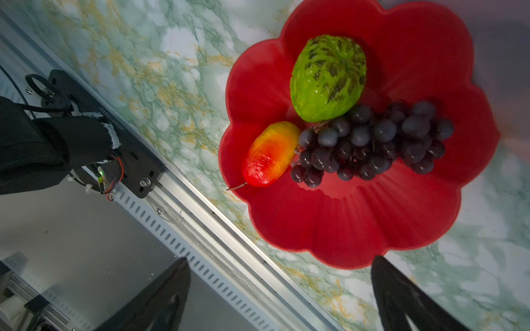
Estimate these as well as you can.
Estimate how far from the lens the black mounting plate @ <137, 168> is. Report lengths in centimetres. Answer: approximately 27.5cm
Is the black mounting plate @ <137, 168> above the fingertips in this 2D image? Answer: yes
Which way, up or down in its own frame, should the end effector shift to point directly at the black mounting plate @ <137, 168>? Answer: down
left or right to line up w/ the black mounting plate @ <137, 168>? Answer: left
